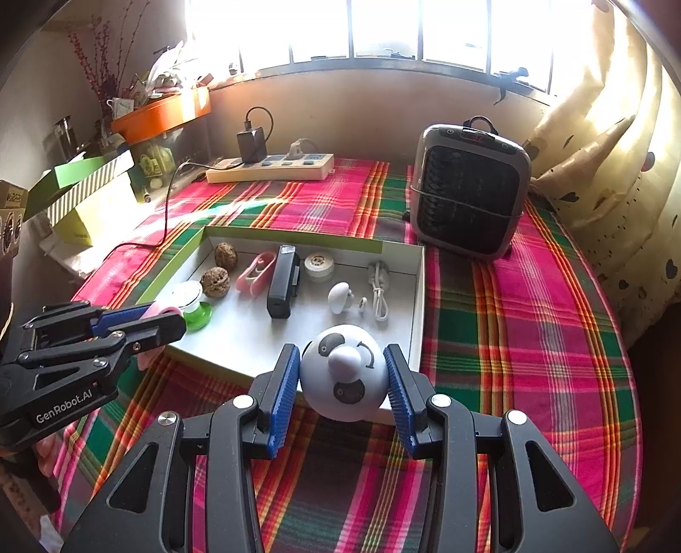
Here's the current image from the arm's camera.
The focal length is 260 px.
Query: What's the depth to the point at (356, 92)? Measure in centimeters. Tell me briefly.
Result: The estimated depth of the point at (356, 92) from the camera is 42.9 cm.
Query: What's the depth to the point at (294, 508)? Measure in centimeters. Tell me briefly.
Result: The estimated depth of the point at (294, 508) from the camera is 11.6 cm.
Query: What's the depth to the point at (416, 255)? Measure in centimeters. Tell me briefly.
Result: The estimated depth of the point at (416, 255) from the camera is 22.7 cm.
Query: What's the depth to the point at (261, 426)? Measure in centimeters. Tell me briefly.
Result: The estimated depth of the point at (261, 426) from the camera is 7.1 cm.
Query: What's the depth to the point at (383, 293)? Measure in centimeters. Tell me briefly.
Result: The estimated depth of the point at (383, 293) from the camera is 23.1 cm.
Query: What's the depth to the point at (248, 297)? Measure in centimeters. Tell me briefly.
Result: The estimated depth of the point at (248, 297) from the camera is 23.5 cm.
